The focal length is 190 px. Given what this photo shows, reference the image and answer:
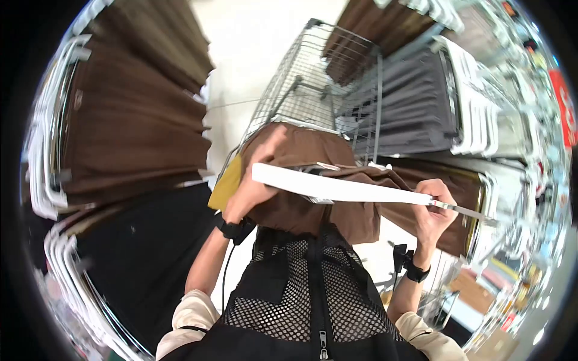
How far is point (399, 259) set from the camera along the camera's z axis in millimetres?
341

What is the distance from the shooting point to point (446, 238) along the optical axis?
1.882 feet

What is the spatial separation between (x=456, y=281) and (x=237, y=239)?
2.020m

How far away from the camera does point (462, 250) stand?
482mm

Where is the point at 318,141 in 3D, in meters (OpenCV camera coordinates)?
(0.063, -0.185, 0.716)

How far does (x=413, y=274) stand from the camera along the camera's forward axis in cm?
30.1

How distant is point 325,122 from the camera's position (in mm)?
929

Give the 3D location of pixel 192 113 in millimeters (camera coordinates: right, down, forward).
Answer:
(-537, -366, 736)

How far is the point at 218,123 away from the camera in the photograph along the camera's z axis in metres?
1.263

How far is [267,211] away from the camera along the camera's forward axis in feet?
1.511

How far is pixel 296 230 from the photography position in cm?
47.8

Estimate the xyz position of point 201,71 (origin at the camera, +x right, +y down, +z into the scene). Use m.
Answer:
(-0.546, -0.631, 0.747)

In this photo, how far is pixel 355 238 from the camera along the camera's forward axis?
1.743ft
